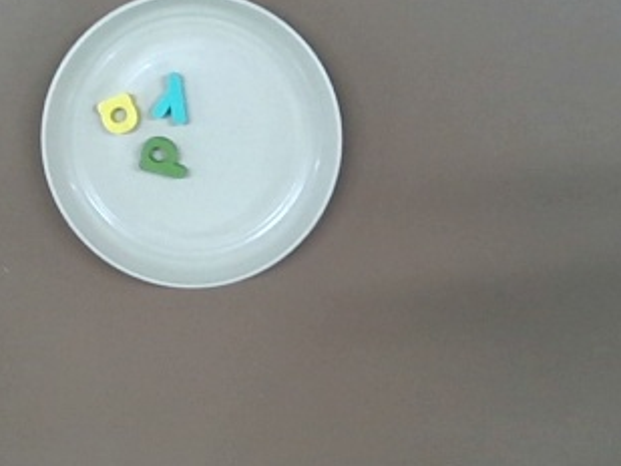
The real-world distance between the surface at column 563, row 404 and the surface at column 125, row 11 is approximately 16.8 in.
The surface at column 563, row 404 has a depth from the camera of 24.0 in.
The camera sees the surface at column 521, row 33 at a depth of 21.2 in.
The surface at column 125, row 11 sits 18.9 in from the camera.
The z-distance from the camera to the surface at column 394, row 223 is 22.0 in.
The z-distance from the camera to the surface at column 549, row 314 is 23.2 in.
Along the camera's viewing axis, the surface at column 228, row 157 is 20.9 in out.
